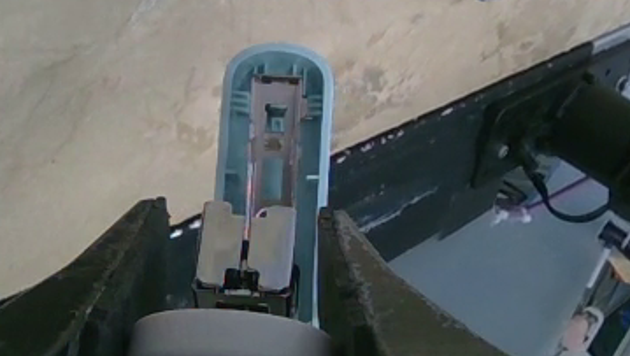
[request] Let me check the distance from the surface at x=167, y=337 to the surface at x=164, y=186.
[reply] 0.247 meters
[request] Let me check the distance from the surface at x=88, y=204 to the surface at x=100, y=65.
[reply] 0.064 meters
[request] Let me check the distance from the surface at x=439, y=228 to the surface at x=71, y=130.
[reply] 0.330 meters
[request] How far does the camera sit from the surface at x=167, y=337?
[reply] 0.084 meters
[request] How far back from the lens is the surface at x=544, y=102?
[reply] 0.531 meters
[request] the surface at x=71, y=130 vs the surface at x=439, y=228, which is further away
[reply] the surface at x=439, y=228
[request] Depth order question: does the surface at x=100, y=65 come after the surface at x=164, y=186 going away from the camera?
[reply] nope
